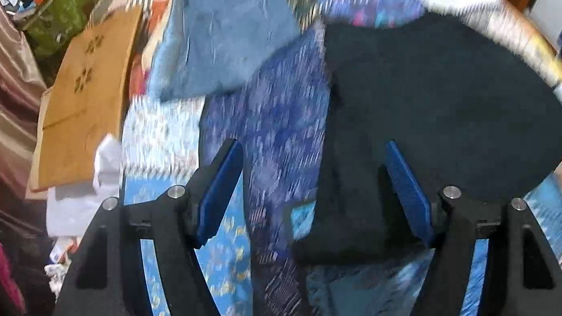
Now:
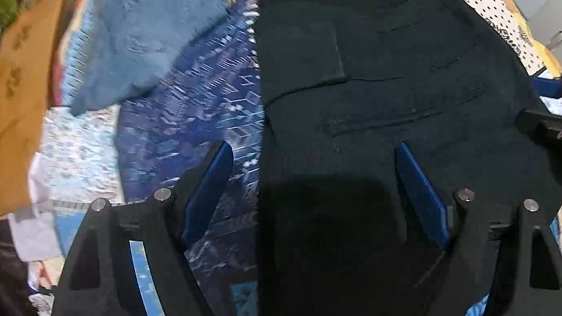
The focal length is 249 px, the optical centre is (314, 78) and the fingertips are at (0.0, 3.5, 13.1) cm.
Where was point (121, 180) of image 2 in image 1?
[199, 153]
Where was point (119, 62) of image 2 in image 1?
[205, 66]
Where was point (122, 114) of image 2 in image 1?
[207, 104]
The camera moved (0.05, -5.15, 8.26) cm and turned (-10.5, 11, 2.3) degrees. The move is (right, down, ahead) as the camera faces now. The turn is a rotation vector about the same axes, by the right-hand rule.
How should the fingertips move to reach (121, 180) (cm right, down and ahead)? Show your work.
In image 1: (199, 153)
Lens distortion: too large to triangulate
Depth ≈ 17.5 cm
Right of the camera ≈ -19.1 cm
Down from the camera ≈ 10.1 cm
Offset = (right, down, depth) − fingertips = (-19.1, 10.1, 17.5) − (0.0, 3.5, 13.1) = (-19.1, 6.6, 4.4) cm
Would the fingertips close on that exact spot? no
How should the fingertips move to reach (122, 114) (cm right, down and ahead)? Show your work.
In image 1: (207, 104)
Lens distortion: too large to triangulate
Depth ≈ 20.8 cm
Right of the camera ≈ -20.7 cm
Down from the camera ≈ 3.8 cm
Offset = (right, down, depth) − fingertips = (-20.7, 3.8, 20.8) − (0.0, 3.5, 13.1) = (-20.7, 0.3, 7.7) cm
Would the fingertips close on that exact spot? no
